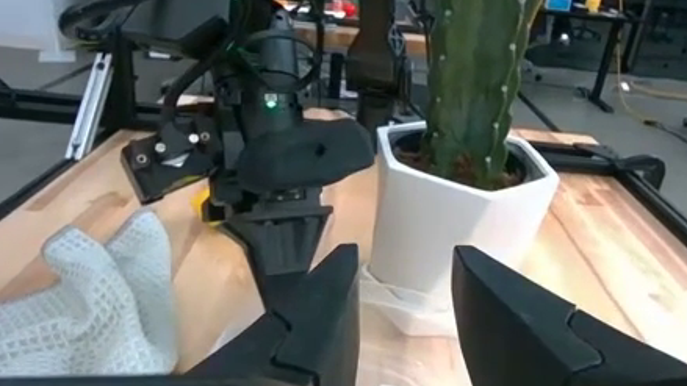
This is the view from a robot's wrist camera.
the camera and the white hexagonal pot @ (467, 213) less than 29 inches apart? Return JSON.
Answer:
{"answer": true}
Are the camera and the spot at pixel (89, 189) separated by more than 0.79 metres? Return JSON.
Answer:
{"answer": false}
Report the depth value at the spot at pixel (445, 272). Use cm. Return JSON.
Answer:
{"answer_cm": 38.6}
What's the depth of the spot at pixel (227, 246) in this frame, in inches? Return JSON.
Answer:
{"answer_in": 19.6}
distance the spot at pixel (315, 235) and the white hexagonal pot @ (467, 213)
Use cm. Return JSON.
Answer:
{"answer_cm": 11.3}
